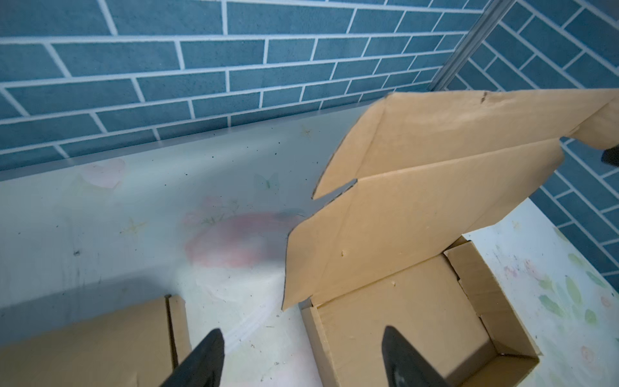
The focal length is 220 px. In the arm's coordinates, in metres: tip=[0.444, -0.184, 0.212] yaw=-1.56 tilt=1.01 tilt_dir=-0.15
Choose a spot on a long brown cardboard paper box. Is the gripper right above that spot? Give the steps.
Long brown cardboard paper box: pixel (446, 157)
Where the gripper would land: (257, 344)
Error right in the image ≈ 0.106 m
Error up in the image ≈ 0.105 m
Image right, in the arm's axes = (cos(yaw), sin(yaw)) = (cos(-1.56), sin(-1.56)) = (0.011, -1.000)
Image up, in the arm's axes = (-sin(yaw), cos(yaw)) = (1.000, 0.011)
Move = error right · image right + error up · image up = 0.106 · (0.011, -1.000) + 0.105 · (1.000, 0.011) = (0.106, -0.105) m
Goal = tip + move = (0.444, -0.184) + (0.106, -0.105) = (0.550, -0.289) m
Distance to move = √(0.106² + (-0.105)²) = 0.149 m
Lined up (within 0.02 m)? 0.149 ≥ 0.02, so no
